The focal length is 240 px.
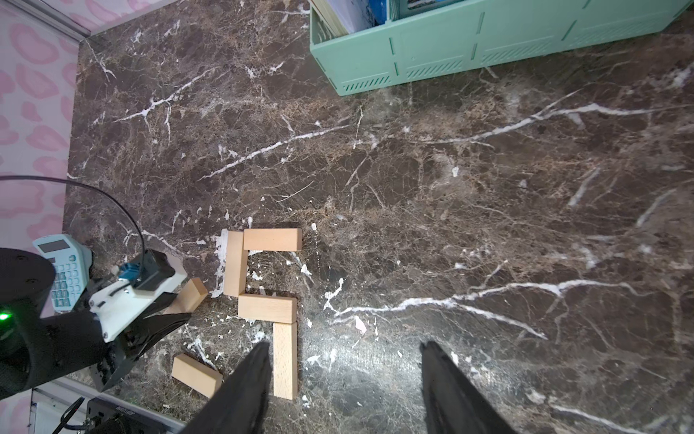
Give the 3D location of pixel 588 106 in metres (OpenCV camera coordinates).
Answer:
(0.249, -0.106, 0.247)

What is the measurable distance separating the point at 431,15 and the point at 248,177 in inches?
11.96

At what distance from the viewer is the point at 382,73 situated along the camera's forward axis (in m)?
0.293

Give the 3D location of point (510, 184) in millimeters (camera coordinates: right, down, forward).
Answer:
(181, -33, 265)

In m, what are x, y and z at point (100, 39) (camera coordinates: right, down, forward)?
(-0.551, -0.375, 0.547)

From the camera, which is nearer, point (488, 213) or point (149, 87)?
point (488, 213)

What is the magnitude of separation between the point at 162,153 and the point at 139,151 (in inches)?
2.65

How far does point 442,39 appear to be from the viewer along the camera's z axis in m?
0.243

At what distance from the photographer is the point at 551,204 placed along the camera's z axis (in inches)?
9.90

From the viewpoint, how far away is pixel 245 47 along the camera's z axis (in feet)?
1.318

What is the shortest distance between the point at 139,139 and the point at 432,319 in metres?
0.599

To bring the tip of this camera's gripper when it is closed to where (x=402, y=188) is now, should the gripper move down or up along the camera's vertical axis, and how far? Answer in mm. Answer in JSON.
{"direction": "up", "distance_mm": 84}

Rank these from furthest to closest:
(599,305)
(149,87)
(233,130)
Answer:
(149,87) → (233,130) → (599,305)

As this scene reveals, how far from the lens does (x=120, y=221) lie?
1.577 feet

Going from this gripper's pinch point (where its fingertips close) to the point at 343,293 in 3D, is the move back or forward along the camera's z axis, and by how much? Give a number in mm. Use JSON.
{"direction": "forward", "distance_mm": 224}

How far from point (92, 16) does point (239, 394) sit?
849mm

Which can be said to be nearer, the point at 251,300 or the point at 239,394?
the point at 239,394

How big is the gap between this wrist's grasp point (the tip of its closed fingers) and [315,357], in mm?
266

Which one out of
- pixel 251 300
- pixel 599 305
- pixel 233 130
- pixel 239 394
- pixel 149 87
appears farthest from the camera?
pixel 149 87

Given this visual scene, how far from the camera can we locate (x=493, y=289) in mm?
264

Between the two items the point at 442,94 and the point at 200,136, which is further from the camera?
the point at 200,136

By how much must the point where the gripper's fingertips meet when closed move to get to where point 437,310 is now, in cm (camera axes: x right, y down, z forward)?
(10.7, 5.0, 18.5)

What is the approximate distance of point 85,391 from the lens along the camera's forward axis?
47.8 cm

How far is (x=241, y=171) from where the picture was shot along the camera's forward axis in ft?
1.275

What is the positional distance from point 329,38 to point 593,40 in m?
0.269

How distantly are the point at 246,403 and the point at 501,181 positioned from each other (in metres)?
0.295

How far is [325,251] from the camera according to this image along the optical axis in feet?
1.089
